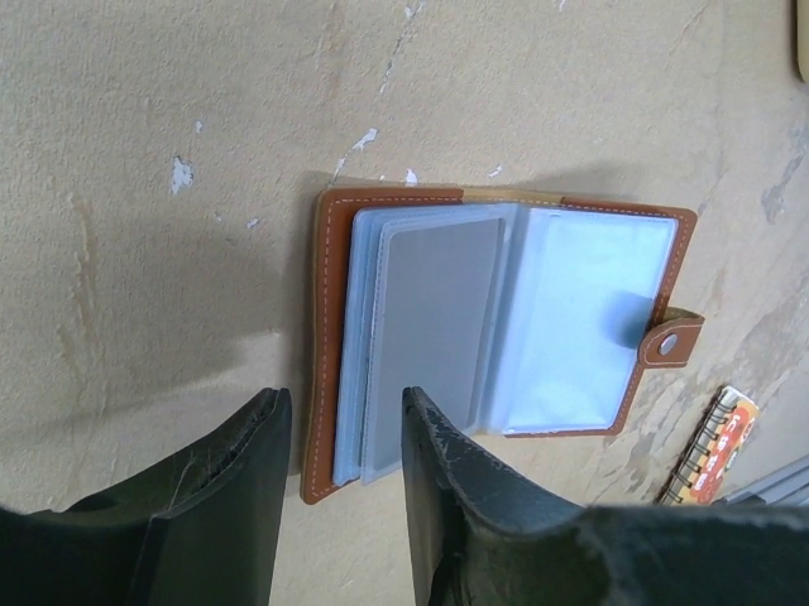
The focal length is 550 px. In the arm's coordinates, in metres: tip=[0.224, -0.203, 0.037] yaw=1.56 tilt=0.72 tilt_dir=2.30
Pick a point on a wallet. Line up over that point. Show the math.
Wallet: pixel (489, 303)
Going straight down, the gripper lands at: (311, 370)
Offset right in the picture ~ 0.072 m
Offset up in the picture ~ 0.007 m
Picture right, in the arm's axes = (cos(yaw), sin(yaw)) = (cos(1.56), sin(1.56)) = (0.011, 1.000)
Picture up, in the arm's axes = (-sin(yaw), cos(yaw)) = (-1.000, 0.011)
Move = offset right * picture right + offset up * picture up = 0.072 * (0.011, 1.000) + 0.007 * (-1.000, 0.011) = (-0.006, 0.072) m
Goal = tip + move = (0.224, -0.203) + (-0.006, 0.072) = (0.218, -0.131) m
Distance to move = sqrt((-0.006)**2 + 0.072**2) = 0.072 m
Already lined up (within 0.02 m)? 0.072 >= 0.02, so no
